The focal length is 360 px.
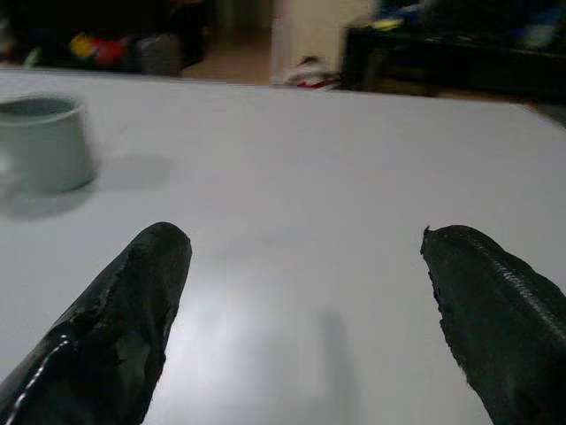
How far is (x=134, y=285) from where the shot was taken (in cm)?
7.1

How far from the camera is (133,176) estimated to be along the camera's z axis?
0.384 metres

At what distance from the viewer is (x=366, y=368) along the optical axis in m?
0.217

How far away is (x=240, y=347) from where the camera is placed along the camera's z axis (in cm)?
22.3

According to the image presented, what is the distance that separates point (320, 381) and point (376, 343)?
4.6cm

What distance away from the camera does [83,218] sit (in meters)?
0.320

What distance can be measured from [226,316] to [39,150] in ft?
0.741

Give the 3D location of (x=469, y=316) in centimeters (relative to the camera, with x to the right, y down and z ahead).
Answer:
(4.2, 2.3, 8.0)

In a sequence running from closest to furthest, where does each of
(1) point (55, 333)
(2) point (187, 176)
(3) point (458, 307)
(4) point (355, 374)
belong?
(1) point (55, 333) → (3) point (458, 307) → (4) point (355, 374) → (2) point (187, 176)

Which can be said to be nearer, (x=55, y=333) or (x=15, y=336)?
(x=55, y=333)

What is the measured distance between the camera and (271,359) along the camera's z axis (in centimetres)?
21.8

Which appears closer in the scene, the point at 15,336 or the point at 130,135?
the point at 15,336

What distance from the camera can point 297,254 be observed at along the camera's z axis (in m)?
0.299

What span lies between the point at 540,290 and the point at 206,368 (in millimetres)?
188

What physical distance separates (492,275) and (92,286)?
0.078 meters

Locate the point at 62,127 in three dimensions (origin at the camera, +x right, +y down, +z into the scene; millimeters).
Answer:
(-197, -75, 321)

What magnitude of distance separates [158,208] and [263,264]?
0.122 metres

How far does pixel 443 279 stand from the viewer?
3.59 inches

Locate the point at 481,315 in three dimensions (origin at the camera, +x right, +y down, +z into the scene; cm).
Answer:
(4.2, 2.2, 7.6)

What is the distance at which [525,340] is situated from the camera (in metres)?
0.064

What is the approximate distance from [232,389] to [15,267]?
18.9cm

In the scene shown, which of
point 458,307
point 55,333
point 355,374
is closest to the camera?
point 55,333
